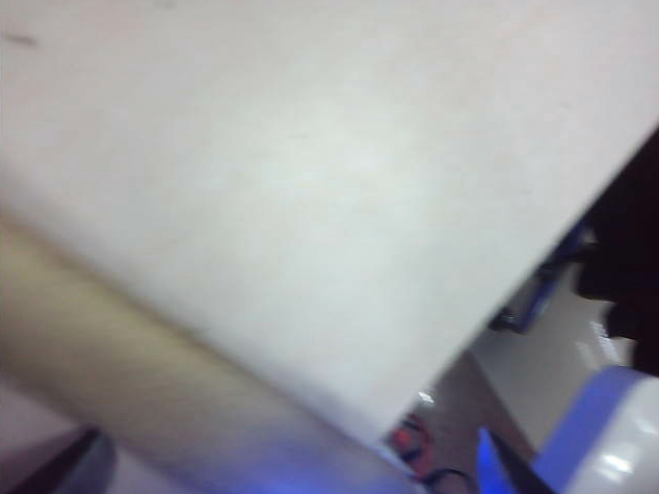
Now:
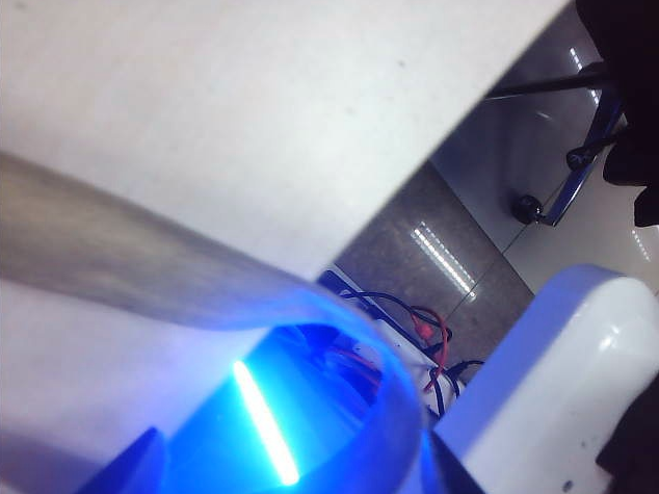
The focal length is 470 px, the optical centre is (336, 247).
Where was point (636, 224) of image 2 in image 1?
[608, 333]
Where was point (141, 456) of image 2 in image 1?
on the gripper
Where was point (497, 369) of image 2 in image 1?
[551, 461]
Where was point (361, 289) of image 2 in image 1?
hidden
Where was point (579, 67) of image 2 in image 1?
hidden
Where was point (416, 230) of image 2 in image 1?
hidden
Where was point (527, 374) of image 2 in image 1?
[582, 466]
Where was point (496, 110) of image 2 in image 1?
hidden
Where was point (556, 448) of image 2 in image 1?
out of view
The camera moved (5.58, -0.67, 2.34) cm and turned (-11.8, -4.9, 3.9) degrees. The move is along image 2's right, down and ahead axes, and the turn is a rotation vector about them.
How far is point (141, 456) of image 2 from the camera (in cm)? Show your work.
Same point in image 1: it moves with the camera, so can't triangulate
Estimated depth ≈ 8.6 cm
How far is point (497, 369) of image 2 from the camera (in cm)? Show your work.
Same point in image 1: (551, 461)
Lens distortion: small
Corrected for the turn = (551, 461) rotated by (11.8, 4.9, -3.9) degrees = (596, 344)
Parallax in x = 596 - 497 = 99 px
Pixels from centre = 596 - 336 = 260 px
Depth = (focal length · move right - pixels from centre · move ahead) / parallax = (470 · 5.58 - 260 · 2.34) / 99 = (2622.6 - 608.4) / 99 = 2014.2 / 99 = 20.3 cm
